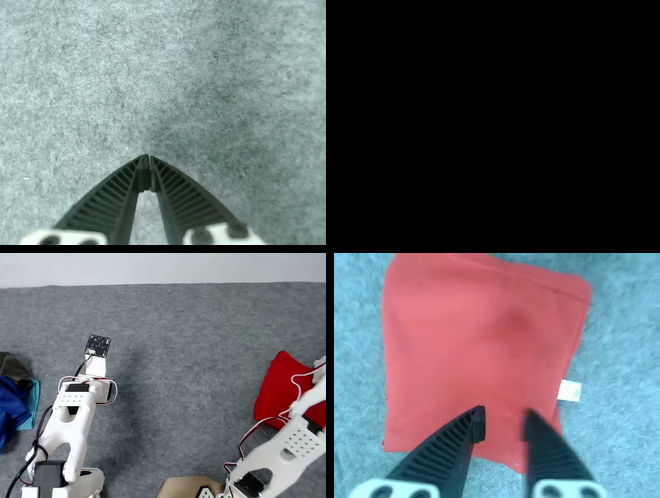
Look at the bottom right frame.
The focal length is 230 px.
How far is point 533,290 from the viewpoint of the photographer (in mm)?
178

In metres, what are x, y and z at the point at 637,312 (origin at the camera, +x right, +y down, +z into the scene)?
(0.114, -0.054, 0.195)

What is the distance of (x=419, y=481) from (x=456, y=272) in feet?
0.475

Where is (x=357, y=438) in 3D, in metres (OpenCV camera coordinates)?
(-0.133, 0.057, 0.211)

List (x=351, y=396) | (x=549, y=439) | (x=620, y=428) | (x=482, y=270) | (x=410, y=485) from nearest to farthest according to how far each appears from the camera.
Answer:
(x=410, y=485) → (x=549, y=439) → (x=482, y=270) → (x=351, y=396) → (x=620, y=428)

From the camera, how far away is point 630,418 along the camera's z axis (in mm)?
226

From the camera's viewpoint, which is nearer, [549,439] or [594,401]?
[549,439]

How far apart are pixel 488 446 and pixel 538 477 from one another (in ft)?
0.438

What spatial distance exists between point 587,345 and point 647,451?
5.31 inches

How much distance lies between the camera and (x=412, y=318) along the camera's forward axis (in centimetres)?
17.4

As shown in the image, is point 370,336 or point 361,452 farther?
point 361,452

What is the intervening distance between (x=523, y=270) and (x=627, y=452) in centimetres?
20.3

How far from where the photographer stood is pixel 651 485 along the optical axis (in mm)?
250

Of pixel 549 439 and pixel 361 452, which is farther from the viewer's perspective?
pixel 361 452

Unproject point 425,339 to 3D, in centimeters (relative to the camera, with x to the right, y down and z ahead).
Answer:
(-5.9, -2.8, 17.9)

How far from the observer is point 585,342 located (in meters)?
0.200

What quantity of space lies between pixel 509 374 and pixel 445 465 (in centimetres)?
11.4

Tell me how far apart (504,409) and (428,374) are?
6.9 cm

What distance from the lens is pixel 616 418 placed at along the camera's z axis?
0.737ft

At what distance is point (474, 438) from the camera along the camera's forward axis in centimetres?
11.8

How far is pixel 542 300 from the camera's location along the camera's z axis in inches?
7.07

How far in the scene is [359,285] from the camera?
174 mm

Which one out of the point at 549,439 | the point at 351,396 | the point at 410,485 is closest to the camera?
the point at 410,485
